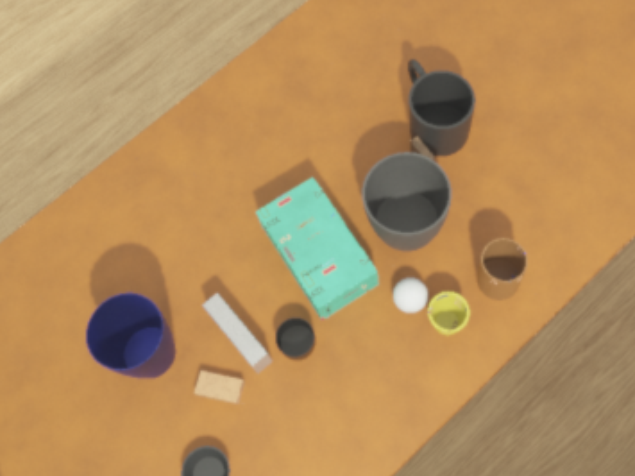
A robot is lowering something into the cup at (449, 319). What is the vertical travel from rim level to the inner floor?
About 4.4 cm.
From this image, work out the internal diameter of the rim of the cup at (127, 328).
About 8.1 cm.
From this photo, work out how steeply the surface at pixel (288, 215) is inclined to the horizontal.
About 0°.
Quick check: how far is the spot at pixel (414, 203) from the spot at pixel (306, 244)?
About 15.4 cm.
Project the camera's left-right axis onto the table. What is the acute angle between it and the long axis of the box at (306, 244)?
About 58°.
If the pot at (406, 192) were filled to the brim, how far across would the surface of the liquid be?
About 9.6 cm.
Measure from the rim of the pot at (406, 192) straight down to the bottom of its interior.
About 8.7 cm.
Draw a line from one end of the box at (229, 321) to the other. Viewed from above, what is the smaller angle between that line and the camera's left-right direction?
About 50°.
